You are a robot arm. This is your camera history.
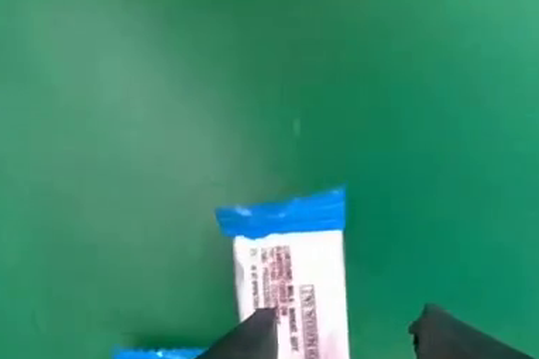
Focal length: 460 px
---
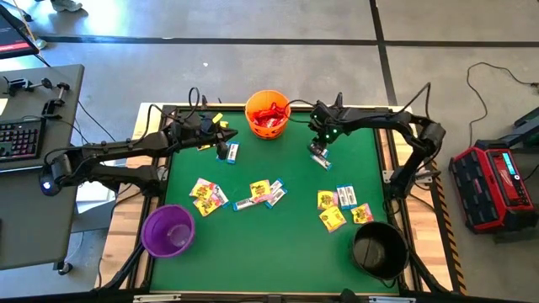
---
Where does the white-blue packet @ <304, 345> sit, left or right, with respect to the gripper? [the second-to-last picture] left
